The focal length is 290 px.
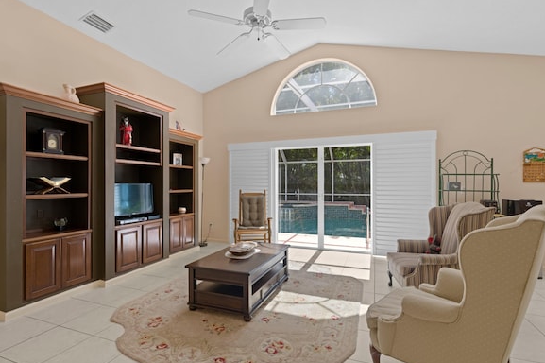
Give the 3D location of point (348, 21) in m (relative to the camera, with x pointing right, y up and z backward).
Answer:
(1.12, 2.38, -4.23)

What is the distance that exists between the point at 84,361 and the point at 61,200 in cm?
223

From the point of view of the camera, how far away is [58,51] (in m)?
3.50

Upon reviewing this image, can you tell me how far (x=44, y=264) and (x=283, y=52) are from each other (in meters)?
3.68

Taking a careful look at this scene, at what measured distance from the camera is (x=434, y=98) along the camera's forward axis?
4746mm

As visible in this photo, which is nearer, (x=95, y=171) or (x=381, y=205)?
(x=95, y=171)

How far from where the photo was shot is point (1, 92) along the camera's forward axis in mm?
2709

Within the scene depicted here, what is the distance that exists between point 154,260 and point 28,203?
1.79 metres

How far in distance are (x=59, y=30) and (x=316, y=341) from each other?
179 inches

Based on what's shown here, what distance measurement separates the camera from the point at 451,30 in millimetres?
3978

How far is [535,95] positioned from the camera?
4.30 m

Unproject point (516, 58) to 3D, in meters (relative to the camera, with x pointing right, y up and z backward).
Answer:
(3.69, 1.87, -4.36)

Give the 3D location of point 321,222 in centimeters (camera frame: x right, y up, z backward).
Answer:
(95, -80, -560)

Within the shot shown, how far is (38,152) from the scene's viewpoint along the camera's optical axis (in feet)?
10.2

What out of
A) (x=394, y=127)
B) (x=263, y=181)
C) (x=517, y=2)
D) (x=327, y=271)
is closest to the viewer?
(x=517, y=2)

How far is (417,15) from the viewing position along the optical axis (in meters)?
3.75

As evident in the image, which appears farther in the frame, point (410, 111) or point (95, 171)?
point (410, 111)

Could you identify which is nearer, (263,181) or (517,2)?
(517,2)

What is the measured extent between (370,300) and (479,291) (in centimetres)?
193

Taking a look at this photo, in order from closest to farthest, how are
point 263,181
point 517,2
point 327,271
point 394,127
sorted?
point 517,2 → point 327,271 → point 394,127 → point 263,181

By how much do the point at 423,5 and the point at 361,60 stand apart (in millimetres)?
1764

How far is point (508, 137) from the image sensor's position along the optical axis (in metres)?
4.41

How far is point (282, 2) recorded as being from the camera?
3729 millimetres
